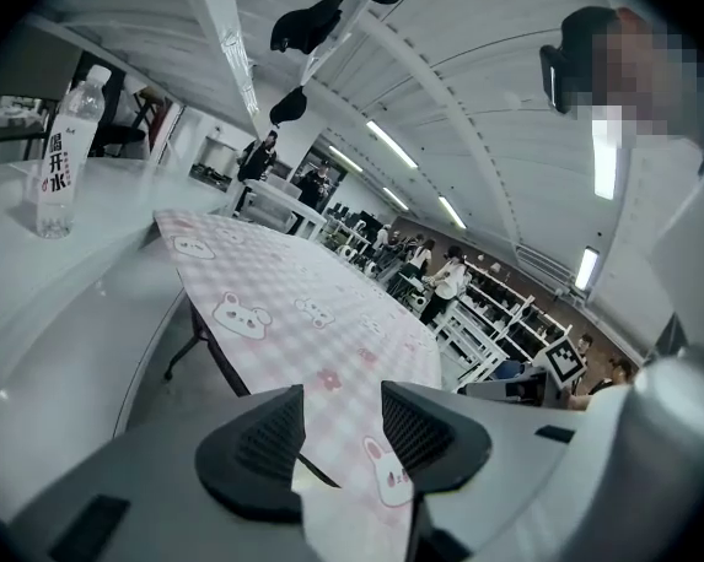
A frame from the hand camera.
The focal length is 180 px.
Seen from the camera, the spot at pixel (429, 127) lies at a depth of 236 centimeters.
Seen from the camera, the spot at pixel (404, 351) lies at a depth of 44 centimeters.
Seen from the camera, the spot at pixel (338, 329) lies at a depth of 35 centimeters.
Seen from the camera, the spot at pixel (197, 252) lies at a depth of 26 centimeters.
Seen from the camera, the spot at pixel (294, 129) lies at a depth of 361 centimeters.
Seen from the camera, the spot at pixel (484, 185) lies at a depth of 270 centimeters.
